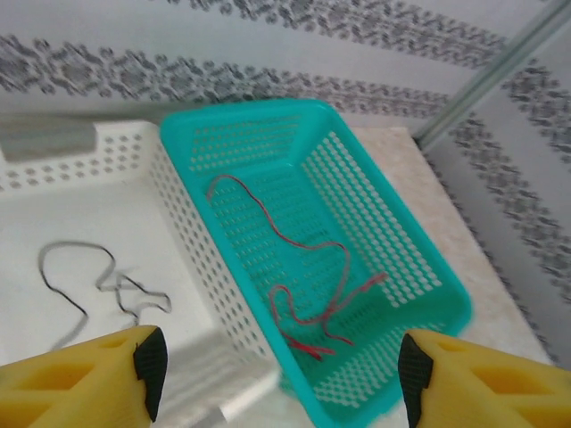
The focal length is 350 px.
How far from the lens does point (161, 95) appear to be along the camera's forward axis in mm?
464

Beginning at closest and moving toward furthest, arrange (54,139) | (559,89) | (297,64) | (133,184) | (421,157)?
1. (54,139)
2. (133,184)
3. (297,64)
4. (559,89)
5. (421,157)

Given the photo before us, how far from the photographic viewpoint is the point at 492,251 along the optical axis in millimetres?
719

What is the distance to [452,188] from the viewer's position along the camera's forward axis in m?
0.78

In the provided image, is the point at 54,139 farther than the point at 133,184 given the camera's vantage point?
No

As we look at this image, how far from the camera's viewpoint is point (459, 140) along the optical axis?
756mm

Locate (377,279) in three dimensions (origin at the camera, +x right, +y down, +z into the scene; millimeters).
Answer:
(134, 85, 478)

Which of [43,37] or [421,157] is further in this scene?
[421,157]

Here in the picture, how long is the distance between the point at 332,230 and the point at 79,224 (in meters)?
0.33

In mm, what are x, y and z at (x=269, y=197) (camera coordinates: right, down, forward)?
(-14, -28, 502)

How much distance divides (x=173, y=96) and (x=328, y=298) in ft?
1.11

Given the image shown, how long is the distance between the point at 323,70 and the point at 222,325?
394 mm

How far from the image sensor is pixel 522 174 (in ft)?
2.17

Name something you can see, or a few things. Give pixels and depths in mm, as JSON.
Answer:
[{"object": "teal basket", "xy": [232, 259], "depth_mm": 313}]

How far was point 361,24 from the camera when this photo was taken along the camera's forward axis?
47.9 cm

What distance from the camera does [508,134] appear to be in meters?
0.67

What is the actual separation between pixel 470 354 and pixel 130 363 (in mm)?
73

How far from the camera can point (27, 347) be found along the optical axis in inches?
11.83
